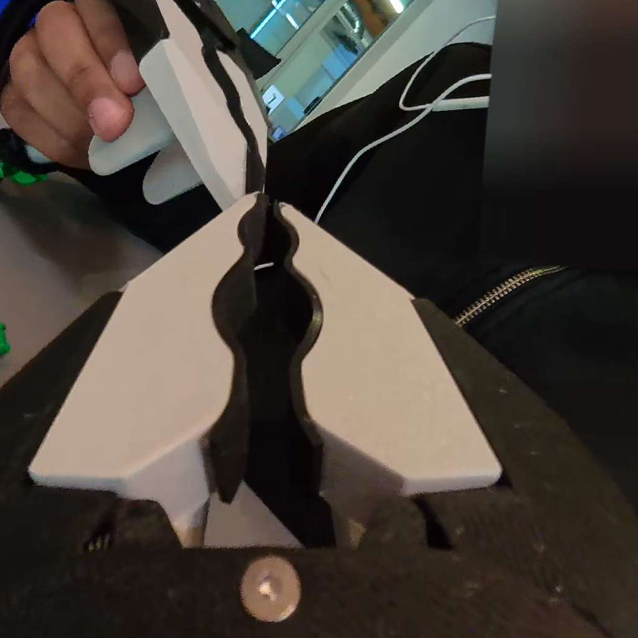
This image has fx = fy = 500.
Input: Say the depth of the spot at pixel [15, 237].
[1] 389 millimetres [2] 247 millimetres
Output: [2]
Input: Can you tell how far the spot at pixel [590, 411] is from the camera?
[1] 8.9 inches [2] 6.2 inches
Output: [1]
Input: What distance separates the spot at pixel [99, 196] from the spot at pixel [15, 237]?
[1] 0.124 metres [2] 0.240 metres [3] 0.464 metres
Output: [1]
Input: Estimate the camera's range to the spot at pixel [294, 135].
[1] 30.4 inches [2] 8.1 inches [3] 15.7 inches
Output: [3]
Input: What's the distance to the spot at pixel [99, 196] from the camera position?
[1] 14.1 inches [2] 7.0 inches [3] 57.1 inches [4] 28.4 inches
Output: [1]
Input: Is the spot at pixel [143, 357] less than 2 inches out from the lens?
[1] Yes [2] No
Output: [2]
